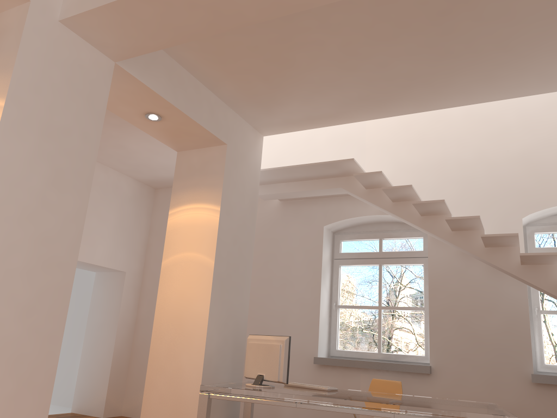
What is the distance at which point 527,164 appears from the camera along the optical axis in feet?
17.5

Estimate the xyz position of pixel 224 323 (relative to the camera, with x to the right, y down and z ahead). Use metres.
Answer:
(-0.51, 1.09, 4.60)

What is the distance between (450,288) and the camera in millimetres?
5328

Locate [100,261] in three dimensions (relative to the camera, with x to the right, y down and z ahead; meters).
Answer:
(-2.46, 0.73, 6.68)

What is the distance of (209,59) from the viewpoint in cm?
413

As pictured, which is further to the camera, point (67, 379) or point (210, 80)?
point (67, 379)

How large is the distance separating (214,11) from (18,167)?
148 cm

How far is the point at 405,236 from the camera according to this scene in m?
6.05

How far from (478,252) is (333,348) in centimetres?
230

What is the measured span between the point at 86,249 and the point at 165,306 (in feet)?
7.89

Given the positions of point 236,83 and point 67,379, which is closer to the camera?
point 236,83

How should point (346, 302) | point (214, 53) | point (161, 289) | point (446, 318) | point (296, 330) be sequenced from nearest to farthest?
1. point (214, 53)
2. point (161, 289)
3. point (446, 318)
4. point (296, 330)
5. point (346, 302)

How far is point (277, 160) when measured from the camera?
270 inches

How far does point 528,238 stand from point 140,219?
17.5 ft

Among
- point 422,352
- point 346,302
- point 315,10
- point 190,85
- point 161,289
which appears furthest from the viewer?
point 346,302

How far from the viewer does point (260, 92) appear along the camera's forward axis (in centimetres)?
461

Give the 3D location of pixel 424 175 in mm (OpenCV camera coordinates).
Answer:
(1757, -404, 5825)

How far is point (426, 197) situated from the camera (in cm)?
574

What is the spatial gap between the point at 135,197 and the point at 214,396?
434cm

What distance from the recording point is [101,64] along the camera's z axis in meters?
3.43

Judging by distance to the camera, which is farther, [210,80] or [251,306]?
[251,306]

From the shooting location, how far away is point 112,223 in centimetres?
692

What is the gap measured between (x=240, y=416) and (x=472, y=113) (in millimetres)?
4665
